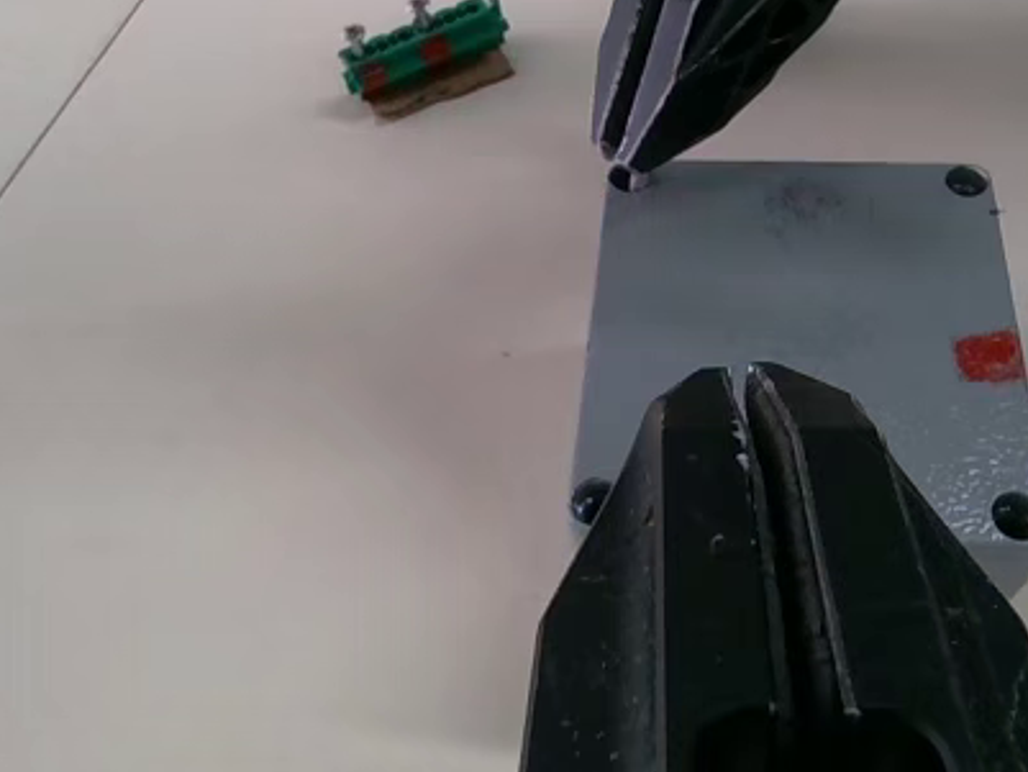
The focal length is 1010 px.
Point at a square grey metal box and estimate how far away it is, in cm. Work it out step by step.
Pixel: (854, 275)
Edges: (590, 331), (1027, 386)
Size in pixels = √((1027 − 590)² + (386 − 331)²) = 440 px
Actual size ≈ 7.2 cm
Distance = focal length × actual size / size in pixels = 1010 × 7.2 / 440 = 16.5 cm
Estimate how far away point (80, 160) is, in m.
0.29
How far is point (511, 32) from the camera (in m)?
0.31
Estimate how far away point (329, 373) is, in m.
0.24
